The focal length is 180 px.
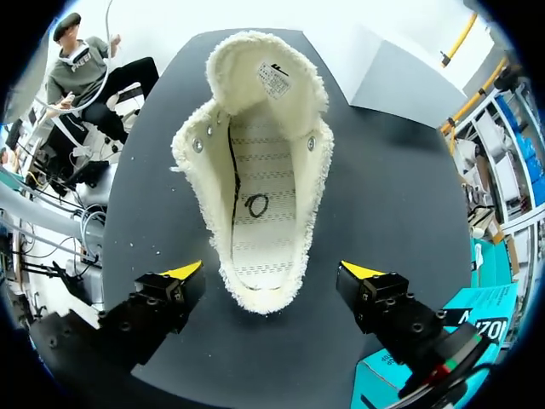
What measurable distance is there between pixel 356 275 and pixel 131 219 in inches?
9.38

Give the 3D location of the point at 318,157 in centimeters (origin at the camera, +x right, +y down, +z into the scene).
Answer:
(2.7, -2.8, 10.5)

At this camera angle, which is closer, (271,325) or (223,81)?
(223,81)

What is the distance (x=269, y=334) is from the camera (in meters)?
0.149

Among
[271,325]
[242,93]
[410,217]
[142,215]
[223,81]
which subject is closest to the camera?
[223,81]

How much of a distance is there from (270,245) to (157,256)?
0.128m

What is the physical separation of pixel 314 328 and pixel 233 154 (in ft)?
0.698

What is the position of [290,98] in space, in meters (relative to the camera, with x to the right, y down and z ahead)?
(0.013, -0.075, 0.113)

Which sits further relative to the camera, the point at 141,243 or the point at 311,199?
the point at 141,243

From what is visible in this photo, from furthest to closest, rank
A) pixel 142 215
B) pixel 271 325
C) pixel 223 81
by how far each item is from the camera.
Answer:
pixel 142 215, pixel 271 325, pixel 223 81

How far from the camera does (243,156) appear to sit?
197 mm

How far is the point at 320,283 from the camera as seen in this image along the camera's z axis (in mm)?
170

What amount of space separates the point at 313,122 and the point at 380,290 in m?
0.102

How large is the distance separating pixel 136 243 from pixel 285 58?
0.232 m

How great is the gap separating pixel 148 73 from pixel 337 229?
4.739 feet

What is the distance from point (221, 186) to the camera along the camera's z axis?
0.470 ft

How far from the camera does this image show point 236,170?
188 millimetres

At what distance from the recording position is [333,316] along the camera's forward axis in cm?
15.9

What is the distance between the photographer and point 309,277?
171 millimetres

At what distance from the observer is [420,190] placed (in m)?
0.219

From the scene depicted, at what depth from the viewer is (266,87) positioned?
0.384 ft

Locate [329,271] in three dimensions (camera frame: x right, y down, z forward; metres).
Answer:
(0.060, 0.073, 0.175)

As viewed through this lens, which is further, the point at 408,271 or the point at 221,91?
the point at 408,271
